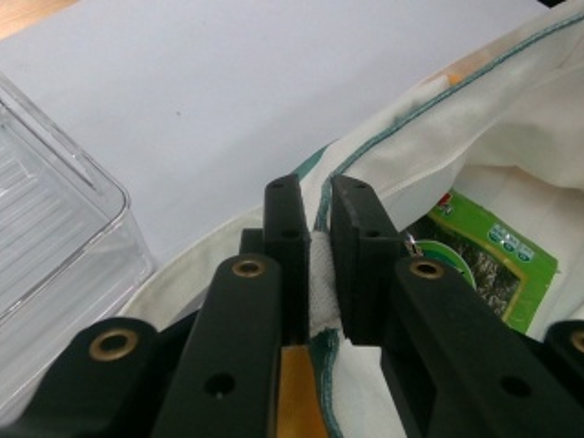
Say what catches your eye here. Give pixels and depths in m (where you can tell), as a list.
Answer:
- bag (484, 101)
- packet (493, 265): 0.234 m

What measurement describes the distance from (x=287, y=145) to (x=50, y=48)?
0.18 metres

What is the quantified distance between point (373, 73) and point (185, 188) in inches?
7.08

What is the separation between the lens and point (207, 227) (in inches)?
9.34

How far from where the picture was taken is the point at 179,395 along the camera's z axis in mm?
50

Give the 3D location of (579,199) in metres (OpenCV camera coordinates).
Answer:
(0.204, -0.014, 0.281)

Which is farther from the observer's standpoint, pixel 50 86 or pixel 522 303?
pixel 50 86

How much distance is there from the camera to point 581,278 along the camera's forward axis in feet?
0.86

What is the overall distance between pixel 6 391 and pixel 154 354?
0.579ft

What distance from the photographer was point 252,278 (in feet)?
0.25

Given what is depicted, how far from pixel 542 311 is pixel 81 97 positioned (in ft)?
1.07

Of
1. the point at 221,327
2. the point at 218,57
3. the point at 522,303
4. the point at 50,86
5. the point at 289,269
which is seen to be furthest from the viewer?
the point at 218,57

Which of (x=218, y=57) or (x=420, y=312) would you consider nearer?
(x=420, y=312)

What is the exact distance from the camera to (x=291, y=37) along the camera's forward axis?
322 mm

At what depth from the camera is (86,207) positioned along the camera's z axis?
22.9 cm

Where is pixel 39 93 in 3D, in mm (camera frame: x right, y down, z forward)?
(-167, -83, 258)

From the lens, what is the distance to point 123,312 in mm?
203

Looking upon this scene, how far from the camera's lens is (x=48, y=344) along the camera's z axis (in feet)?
0.64
